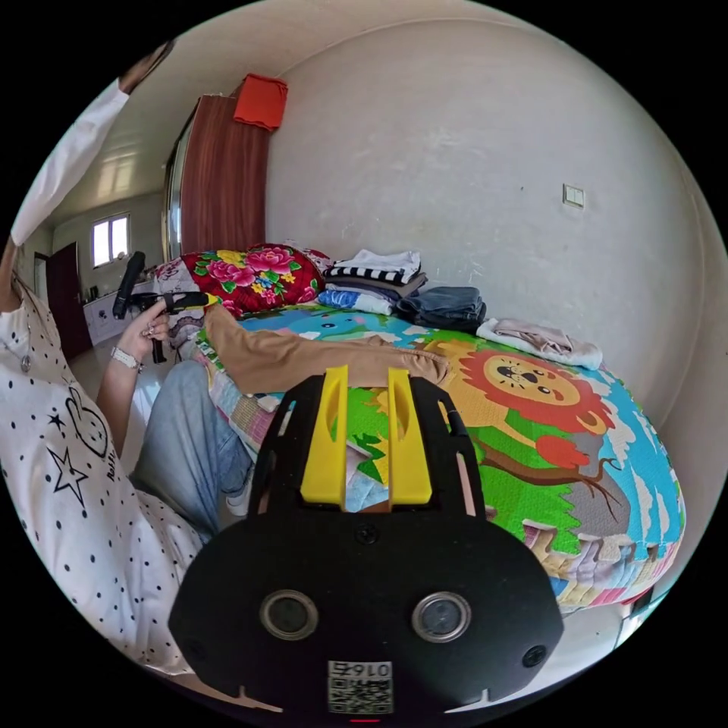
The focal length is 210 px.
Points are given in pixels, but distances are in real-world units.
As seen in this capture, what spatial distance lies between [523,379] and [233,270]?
1249 mm

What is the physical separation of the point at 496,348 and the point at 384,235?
0.913m

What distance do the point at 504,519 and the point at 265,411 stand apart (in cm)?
40.6

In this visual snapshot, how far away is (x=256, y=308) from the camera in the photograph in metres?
0.873

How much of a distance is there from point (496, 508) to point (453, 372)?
33.2cm

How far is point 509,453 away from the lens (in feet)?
0.820

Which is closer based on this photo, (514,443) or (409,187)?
(514,443)

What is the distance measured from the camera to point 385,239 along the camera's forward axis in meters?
1.107

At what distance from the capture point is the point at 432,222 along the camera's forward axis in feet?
3.081

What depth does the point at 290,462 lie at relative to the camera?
0.220ft

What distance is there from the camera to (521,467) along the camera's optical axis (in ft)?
0.739

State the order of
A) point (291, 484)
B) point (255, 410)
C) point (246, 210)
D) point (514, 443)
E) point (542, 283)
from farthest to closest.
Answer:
1. point (246, 210)
2. point (542, 283)
3. point (255, 410)
4. point (514, 443)
5. point (291, 484)

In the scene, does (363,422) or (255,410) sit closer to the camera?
(363,422)

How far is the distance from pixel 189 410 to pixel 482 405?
65.6 cm

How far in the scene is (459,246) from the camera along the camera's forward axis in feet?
3.036

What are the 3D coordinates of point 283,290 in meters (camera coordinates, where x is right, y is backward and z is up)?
(-0.420, -0.989, 0.400)

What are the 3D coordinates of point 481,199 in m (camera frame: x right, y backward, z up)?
(0.565, -0.759, 0.836)

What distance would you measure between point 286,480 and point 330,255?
1.518m

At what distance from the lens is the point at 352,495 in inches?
9.93

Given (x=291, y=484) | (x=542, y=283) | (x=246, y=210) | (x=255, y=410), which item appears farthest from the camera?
(x=246, y=210)

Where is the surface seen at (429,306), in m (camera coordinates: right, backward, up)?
(0.240, -0.771, 0.241)

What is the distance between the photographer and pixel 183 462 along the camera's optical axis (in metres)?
0.347
